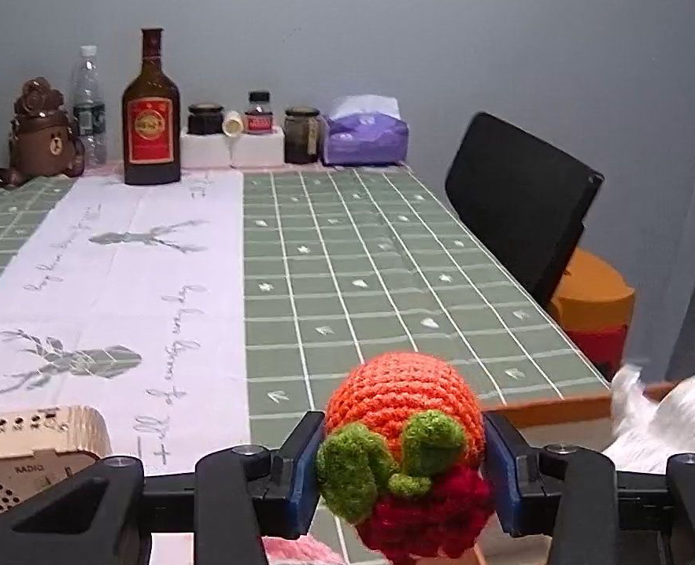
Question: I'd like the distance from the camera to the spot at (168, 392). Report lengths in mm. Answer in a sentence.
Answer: The distance from the camera to the spot at (168, 392) is 432 millimeters.

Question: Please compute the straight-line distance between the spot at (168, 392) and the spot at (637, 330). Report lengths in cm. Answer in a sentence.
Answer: The vector from the spot at (168, 392) to the spot at (637, 330) has a length of 139.0 centimeters.

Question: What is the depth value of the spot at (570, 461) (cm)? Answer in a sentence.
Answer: In this image, the depth of the spot at (570, 461) is roughly 10.0 centimeters.

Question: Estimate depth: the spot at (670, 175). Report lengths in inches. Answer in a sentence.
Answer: From the viewpoint of this photo, the spot at (670, 175) is 49.9 inches away.

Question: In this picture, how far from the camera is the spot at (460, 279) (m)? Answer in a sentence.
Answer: The spot at (460, 279) lies at roughly 0.636 meters from the camera.

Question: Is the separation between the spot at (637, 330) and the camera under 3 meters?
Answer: Yes

